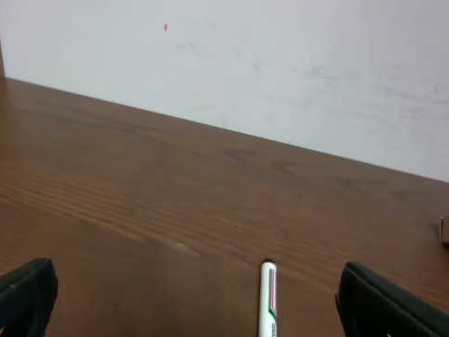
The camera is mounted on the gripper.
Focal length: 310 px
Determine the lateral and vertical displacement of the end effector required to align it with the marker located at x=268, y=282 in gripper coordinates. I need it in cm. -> 7.2 centimeters to the right and 15.5 centimeters down
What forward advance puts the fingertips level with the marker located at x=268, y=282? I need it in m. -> 0.145 meters
